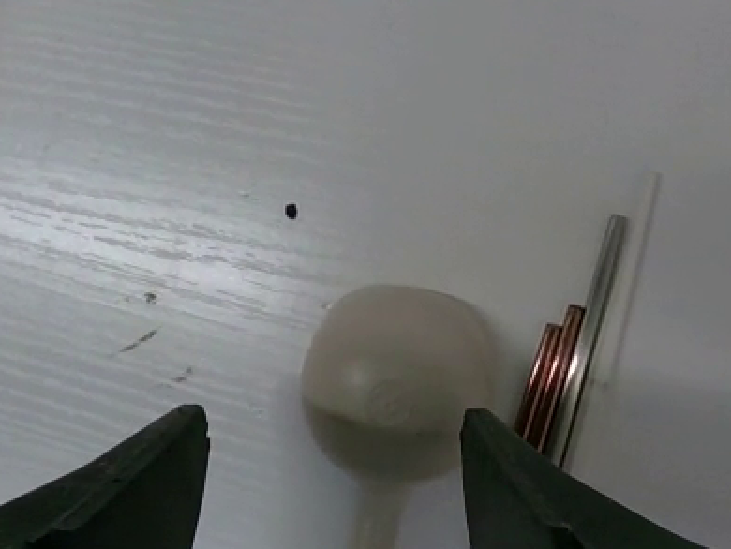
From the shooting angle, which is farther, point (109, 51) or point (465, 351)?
point (109, 51)

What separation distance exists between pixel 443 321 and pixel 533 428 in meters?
0.038

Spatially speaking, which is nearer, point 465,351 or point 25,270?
point 465,351

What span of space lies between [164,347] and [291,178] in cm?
5.4

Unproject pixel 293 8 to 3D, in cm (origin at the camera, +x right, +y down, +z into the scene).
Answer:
(-1.8, -6.5, 18.4)

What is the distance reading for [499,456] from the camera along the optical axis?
0.112 meters

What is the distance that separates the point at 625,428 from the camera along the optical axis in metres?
0.175

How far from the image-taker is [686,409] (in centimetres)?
17.3

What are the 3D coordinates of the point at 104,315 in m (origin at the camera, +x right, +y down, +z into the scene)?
(-0.068, 0.011, 0.190)

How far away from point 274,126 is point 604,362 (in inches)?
3.88

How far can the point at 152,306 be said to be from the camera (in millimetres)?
188

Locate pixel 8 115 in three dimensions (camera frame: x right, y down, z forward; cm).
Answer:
(-9.3, -4.1, 19.3)

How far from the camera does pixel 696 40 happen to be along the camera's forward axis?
0.173 metres

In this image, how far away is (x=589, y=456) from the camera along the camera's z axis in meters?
0.176

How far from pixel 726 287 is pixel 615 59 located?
5.9 cm

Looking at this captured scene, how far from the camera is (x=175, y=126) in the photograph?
0.188 metres

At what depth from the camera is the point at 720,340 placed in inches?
6.78

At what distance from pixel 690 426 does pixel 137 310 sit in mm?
140

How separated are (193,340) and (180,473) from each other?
6.4 centimetres

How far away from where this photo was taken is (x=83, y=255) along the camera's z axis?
19.1 cm
